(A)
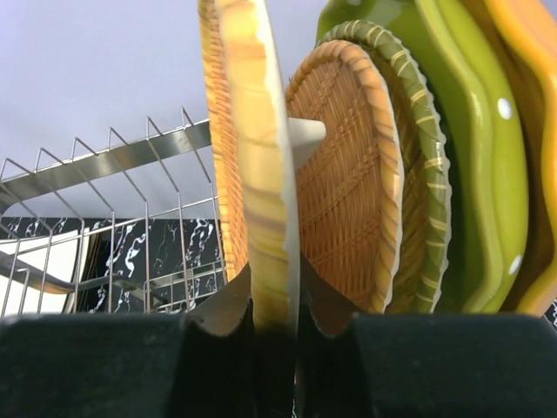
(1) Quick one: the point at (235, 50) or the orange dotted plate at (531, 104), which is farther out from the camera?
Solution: the orange dotted plate at (531, 104)
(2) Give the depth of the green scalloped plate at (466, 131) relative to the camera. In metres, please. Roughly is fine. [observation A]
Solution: 0.10 m
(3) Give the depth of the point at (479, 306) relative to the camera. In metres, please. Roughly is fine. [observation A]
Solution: 0.11 m
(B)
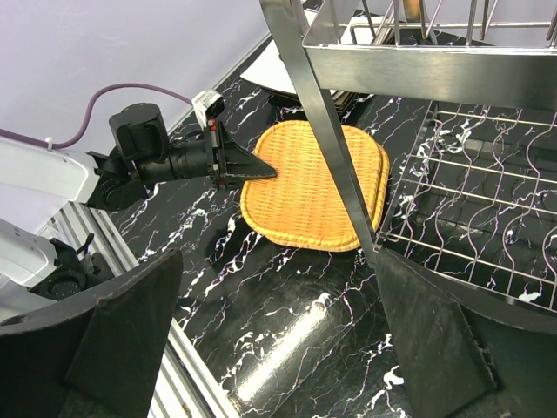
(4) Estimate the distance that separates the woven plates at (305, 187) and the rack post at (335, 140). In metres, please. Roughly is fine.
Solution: 0.31 m
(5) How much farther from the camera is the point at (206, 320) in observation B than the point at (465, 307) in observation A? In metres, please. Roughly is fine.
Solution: 0.42 m
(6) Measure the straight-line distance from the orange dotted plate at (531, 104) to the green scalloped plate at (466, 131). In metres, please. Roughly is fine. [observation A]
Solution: 0.02 m
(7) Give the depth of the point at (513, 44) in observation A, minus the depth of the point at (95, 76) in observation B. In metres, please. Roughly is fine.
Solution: -0.60 m
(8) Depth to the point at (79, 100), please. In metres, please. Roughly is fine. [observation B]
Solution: 0.71 m
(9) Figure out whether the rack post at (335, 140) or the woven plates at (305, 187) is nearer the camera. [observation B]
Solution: the rack post
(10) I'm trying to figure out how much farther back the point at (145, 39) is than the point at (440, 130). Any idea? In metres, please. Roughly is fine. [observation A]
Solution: 0.24 m
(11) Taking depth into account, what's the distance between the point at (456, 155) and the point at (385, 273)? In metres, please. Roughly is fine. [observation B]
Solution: 0.45 m
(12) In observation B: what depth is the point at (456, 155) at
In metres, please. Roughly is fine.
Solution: 0.51 m
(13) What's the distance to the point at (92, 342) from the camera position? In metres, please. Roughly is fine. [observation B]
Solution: 0.08 m
